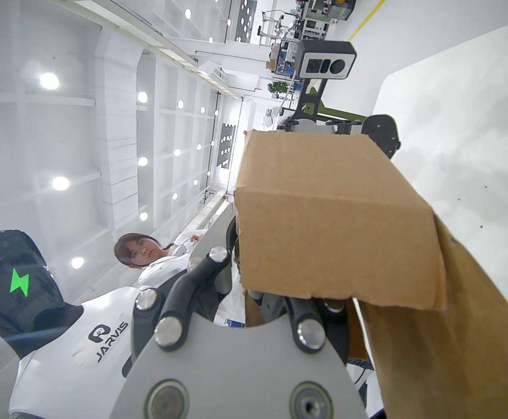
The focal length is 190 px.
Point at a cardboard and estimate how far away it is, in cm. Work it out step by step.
Pixel: (360, 233)
Opposite edges: (237, 213), (434, 224)
Span in pixels = sqrt((434 - 237)**2 + (224 - 213)**2) = 197 px
Actual span ~ 6.9 cm
Depth = focal length * actual span / span in pixels = 190 * 6.9 / 197 = 6.7 cm
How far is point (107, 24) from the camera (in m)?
2.92
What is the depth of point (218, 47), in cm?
437.6
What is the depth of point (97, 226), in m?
4.07
